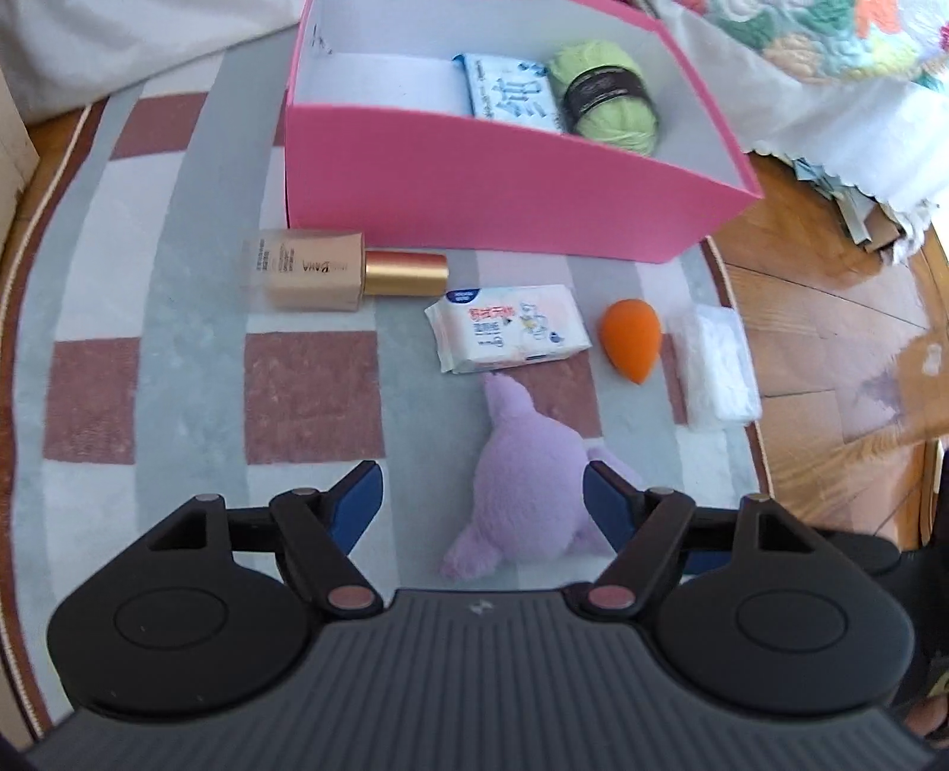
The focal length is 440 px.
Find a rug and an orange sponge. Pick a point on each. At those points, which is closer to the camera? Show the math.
Rug: at (153, 392), depth ≈ 18.5 cm
Orange sponge: at (630, 333), depth ≈ 26.2 cm
Depths: 18.5 < 26.2
Answer: rug
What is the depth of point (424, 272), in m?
0.230
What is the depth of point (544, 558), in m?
0.205
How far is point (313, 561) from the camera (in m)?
0.069
